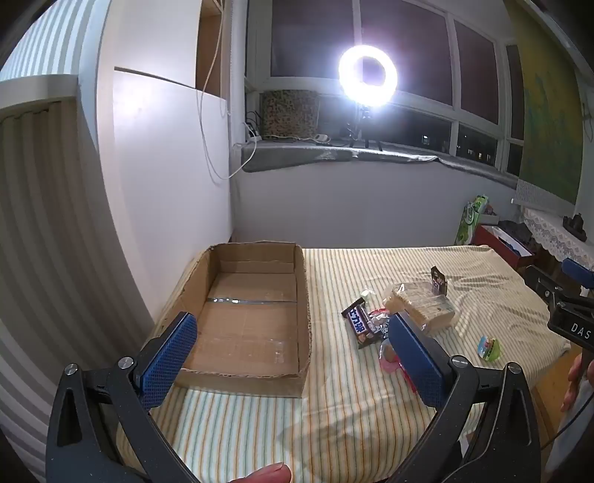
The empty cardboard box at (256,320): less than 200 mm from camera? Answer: no
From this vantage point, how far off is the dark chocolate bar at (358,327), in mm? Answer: It's about 286 mm away.
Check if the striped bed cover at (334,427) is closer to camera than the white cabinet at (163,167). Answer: yes
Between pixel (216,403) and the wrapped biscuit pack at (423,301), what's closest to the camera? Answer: Pixel (216,403), I think.
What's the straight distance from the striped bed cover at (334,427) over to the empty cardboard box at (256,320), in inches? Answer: Close to 7.4 in.
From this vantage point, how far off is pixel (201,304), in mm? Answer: Depth: 332 mm.
